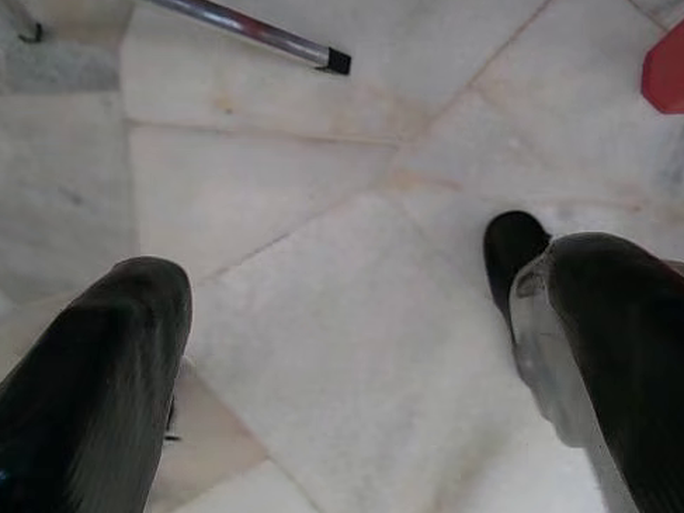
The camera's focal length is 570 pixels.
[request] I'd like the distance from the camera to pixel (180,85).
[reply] Maybe 67.1 cm.
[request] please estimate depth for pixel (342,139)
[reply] About 64.1 cm.
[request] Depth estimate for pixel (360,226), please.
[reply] 64.5 cm from the camera.
